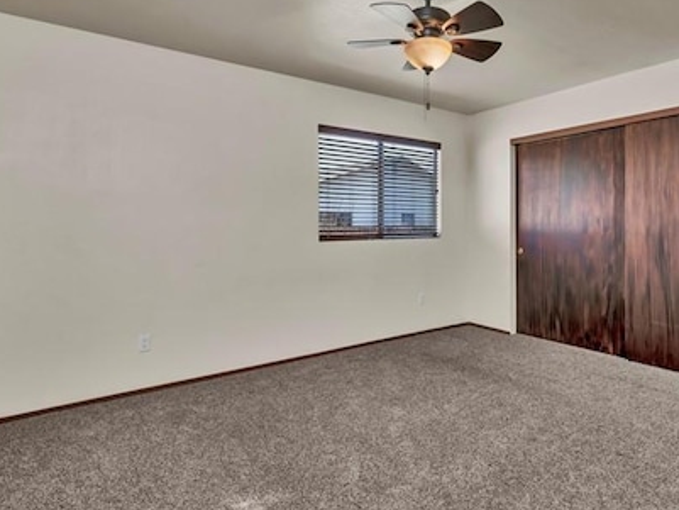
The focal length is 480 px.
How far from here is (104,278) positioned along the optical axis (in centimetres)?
345

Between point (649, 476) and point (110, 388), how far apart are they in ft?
10.6

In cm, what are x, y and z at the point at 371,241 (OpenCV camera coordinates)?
(34, -14, 464)

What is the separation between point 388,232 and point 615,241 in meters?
2.11

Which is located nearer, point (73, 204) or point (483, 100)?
point (73, 204)

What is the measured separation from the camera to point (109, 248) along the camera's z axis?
3448mm

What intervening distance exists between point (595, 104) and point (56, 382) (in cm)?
455

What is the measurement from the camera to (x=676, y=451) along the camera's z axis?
225 cm

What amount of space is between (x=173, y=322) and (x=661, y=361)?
149 inches

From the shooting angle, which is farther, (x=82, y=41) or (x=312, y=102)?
(x=312, y=102)

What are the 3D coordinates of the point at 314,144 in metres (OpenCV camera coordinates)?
(-0.20, -0.98, 4.23)

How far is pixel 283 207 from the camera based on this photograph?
13.5ft

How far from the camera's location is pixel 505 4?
100 inches

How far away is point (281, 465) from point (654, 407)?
7.46ft

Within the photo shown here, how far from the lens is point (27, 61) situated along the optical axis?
3.16m

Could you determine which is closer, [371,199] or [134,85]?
[134,85]

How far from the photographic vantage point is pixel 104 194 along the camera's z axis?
11.2 feet

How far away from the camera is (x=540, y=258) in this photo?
14.9 ft

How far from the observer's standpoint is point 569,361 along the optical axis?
3820mm

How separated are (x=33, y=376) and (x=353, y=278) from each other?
2396mm

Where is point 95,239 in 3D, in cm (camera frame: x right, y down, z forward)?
(-155, -11, 340)
